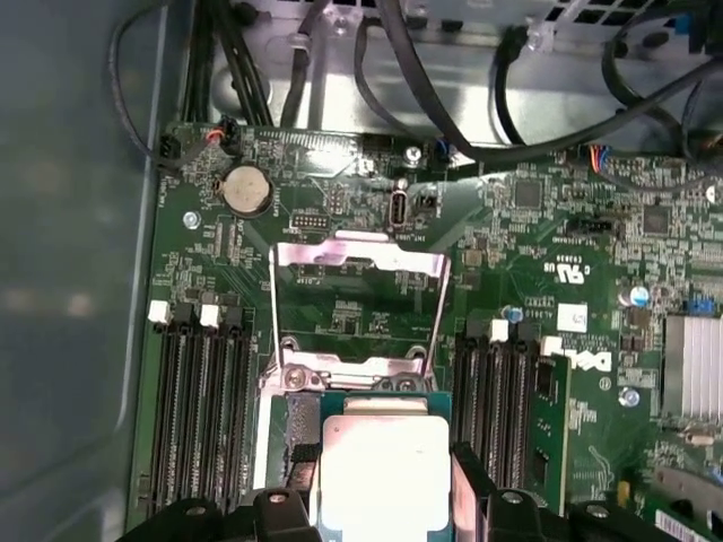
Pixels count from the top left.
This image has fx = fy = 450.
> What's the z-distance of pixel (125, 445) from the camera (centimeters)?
Looks like 18.5 centimeters.
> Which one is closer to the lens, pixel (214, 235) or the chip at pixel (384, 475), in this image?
The chip at pixel (384, 475) is the nearer one.
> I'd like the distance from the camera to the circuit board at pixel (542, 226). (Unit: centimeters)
19.7 centimeters.
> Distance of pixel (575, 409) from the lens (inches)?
7.6 inches or so.
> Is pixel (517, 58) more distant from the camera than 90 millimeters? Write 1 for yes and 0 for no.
1
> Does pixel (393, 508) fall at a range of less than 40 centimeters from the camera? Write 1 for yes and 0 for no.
1
